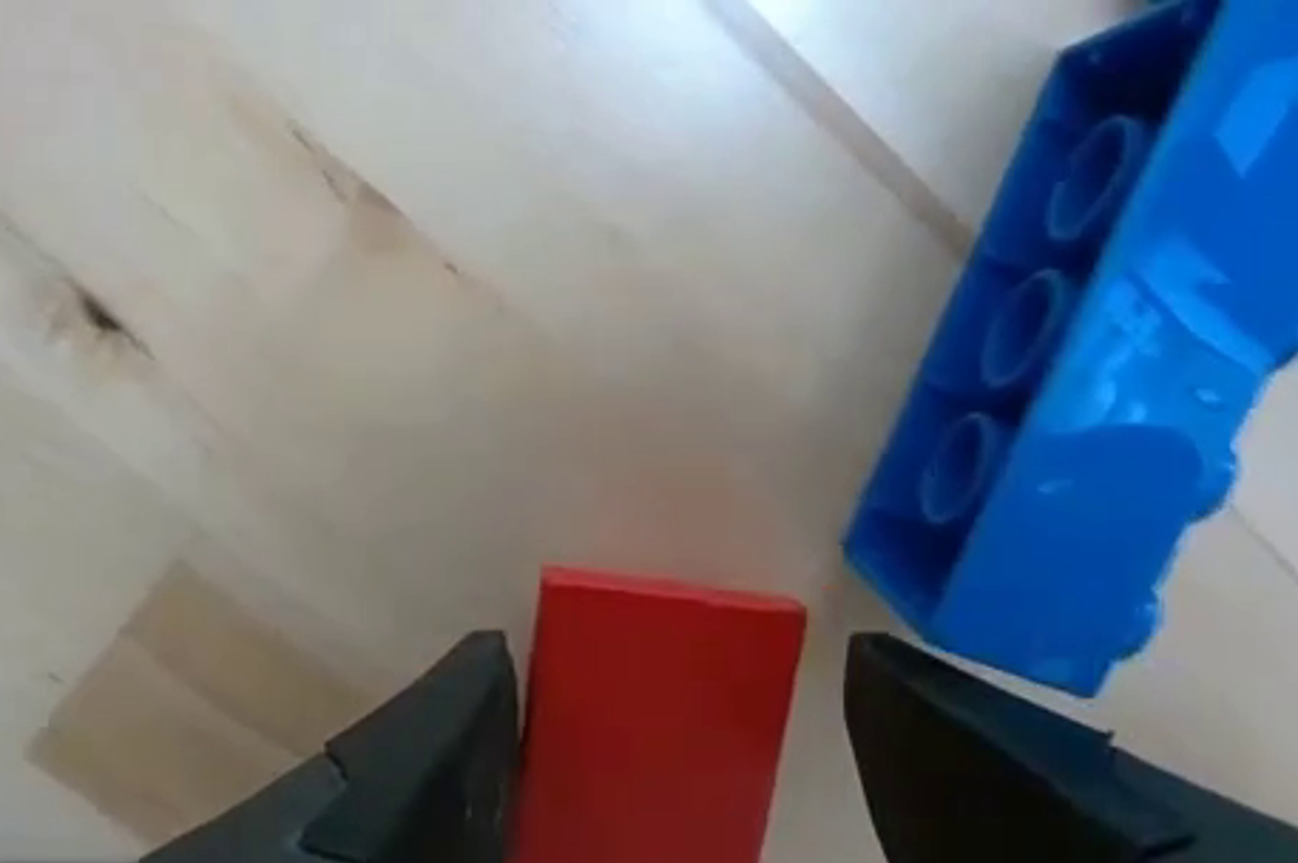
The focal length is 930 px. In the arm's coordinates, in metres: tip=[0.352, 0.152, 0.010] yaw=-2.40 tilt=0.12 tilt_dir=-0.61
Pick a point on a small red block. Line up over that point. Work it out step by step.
Small red block: at (654, 730)
Going straight down, the gripper lands at: (696, 671)
Offset right in the picture: about -0.005 m
Offset up in the picture: about -0.007 m
Picture right, in the arm's axes = (cos(yaw), sin(yaw)) = (cos(-2.40), sin(-2.40)) = (-0.737, -0.675)
Picture up, in the arm's axes = (-sin(yaw), cos(yaw)) = (0.675, -0.737)
Move = offset right * picture right + offset up * picture up = -0.005 * (-0.737, -0.675) + (-0.007) * (0.675, -0.737) = (-0.001, 0.009) m
Target = tip + move = (0.352, 0.152) + (-0.001, 0.009) = (0.351, 0.161) m
Length of the move = sqrt((-0.001)^2 + 0.009^2) = 0.009 m
Lined up already (within 0.02 m)? 0.009 < 0.02, so yes
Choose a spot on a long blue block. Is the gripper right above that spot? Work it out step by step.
Long blue block: at (1134, 339)
Going straight down, the gripper lands at: (696, 671)
Offset right in the picture: about 0.038 m
Offset up in the picture: about 0.040 m
Picture right, in the arm's axes = (cos(yaw), sin(yaw)) = (cos(-2.40), sin(-2.40)) = (-0.737, -0.675)
Picture up, in the arm's axes = (-sin(yaw), cos(yaw)) = (0.675, -0.737)
Move = offset right * picture right + offset up * picture up = 0.038 * (-0.737, -0.675) + 0.040 * (0.675, -0.737) = (-0.001, -0.055) m
Target = tip + move = (0.352, 0.152) + (-0.001, -0.055) = (0.351, 0.097) m
Length of the move = sqrt((-0.001)^2 + (-0.055)^2) = 0.055 m
Lined up (within 0.02 m)? 0.055 >= 0.02, so no
